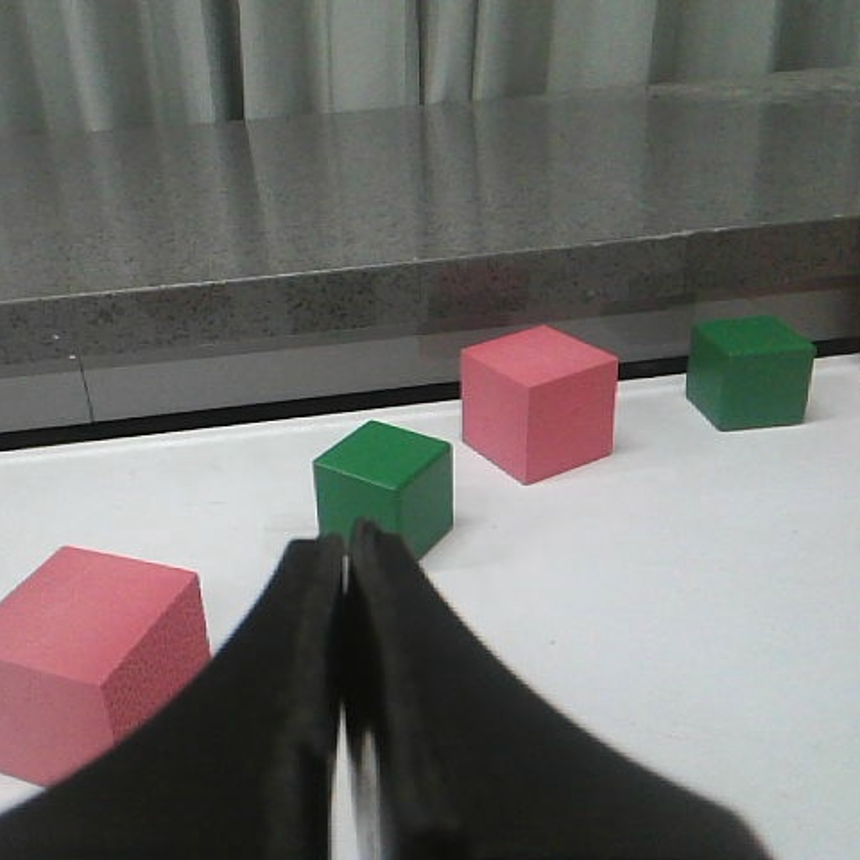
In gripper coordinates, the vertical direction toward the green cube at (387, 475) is down.
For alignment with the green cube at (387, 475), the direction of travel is right.
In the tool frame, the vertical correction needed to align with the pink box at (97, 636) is 11.0 centimeters down.
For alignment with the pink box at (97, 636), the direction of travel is left.
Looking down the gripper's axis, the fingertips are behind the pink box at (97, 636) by 15.6 centimeters.
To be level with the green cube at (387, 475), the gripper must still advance 26.3 centimeters.
